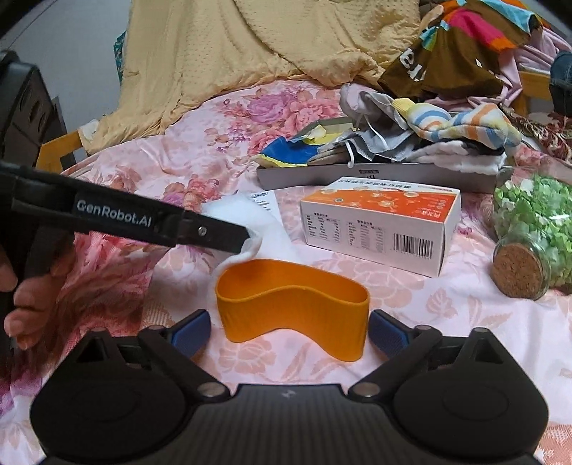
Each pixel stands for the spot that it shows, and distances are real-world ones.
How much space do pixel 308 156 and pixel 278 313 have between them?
0.353 metres

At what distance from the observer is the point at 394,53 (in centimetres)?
54.0

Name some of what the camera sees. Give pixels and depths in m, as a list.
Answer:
- yellow quilt [250,47]: 0.691 m

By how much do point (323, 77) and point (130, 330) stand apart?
0.707 meters

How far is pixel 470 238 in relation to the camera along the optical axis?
20.3 cm

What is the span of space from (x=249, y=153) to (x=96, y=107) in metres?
1.185

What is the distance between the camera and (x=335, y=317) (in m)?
0.135

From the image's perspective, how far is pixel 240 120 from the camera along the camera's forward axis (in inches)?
23.60

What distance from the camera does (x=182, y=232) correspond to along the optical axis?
12.0 centimetres

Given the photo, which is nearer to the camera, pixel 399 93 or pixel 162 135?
pixel 399 93

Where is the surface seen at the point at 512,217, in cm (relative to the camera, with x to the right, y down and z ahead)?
(19.4, -2.7, 16.9)

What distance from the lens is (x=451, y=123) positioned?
20.0 centimetres

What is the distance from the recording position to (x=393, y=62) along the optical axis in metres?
0.507

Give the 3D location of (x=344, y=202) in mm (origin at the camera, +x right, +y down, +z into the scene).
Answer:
(44, -37, 208)

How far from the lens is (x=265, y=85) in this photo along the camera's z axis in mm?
655

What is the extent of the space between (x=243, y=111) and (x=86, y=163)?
15.98 inches

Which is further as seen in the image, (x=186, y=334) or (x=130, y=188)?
(x=130, y=188)

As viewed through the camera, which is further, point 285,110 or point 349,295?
point 285,110
